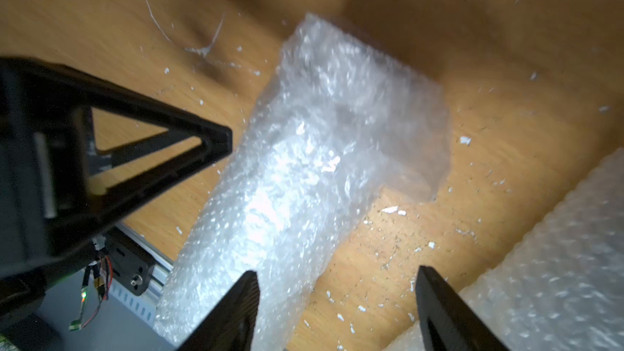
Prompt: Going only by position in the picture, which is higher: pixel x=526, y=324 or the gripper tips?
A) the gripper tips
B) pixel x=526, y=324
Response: A

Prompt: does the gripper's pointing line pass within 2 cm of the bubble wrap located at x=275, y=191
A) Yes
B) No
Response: B

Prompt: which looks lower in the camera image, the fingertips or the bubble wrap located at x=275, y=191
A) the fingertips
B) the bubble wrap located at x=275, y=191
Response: A

